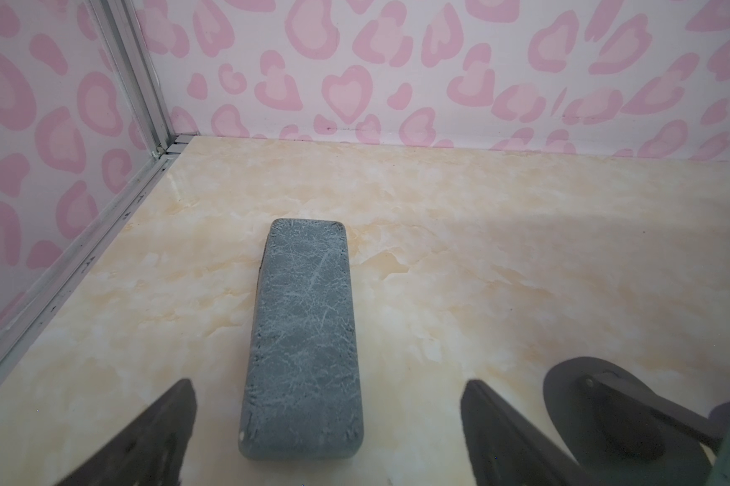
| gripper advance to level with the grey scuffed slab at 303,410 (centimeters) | 3.4 |
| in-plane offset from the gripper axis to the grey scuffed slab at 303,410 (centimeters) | 1.2 to the left and 5.8 down |
